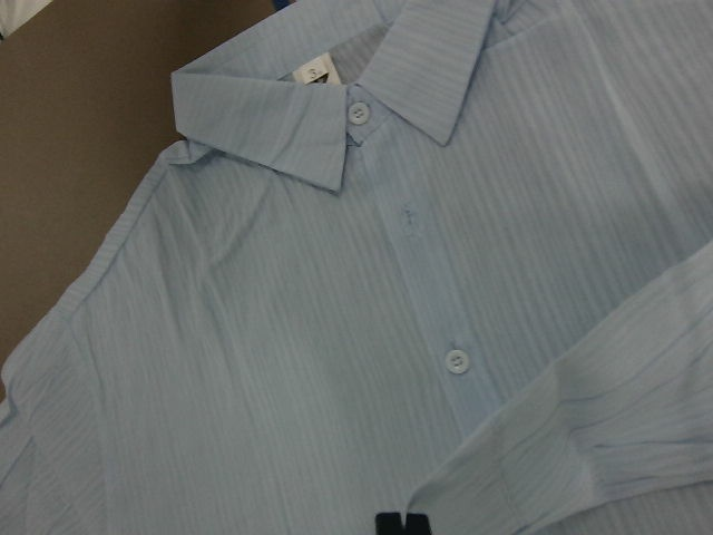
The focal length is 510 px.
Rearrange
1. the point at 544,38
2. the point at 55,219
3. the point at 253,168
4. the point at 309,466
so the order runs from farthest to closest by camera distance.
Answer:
the point at 55,219, the point at 253,168, the point at 309,466, the point at 544,38

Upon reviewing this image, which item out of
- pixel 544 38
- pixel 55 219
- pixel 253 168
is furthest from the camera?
pixel 55 219

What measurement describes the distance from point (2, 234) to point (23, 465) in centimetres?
17.2

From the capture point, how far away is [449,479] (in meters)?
0.195

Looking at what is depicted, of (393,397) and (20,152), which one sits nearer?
(393,397)

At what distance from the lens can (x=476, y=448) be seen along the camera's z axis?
203mm

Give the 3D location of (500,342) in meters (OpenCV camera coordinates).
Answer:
(0.073, 0.039, 0.264)

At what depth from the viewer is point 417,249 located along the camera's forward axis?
0.927 feet

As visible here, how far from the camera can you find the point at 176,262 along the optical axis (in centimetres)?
33.7

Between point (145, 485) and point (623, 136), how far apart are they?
34.8 centimetres

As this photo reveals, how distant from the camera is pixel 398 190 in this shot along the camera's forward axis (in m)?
0.288

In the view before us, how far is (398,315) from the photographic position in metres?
0.284

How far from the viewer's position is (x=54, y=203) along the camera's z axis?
0.375 m

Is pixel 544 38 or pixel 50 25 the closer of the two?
pixel 544 38

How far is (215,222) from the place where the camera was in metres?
0.328

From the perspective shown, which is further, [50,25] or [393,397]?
[50,25]

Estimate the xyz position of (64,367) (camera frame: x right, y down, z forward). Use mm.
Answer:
(-208, 72, 363)

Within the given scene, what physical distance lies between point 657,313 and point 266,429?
216mm

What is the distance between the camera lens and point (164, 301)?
1.110ft

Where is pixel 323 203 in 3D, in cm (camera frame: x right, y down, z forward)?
(-2.0, -3.7, 30.4)

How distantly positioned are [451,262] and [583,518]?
140 mm

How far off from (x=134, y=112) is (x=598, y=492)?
14.09 inches

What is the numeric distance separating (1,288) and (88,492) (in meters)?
0.166
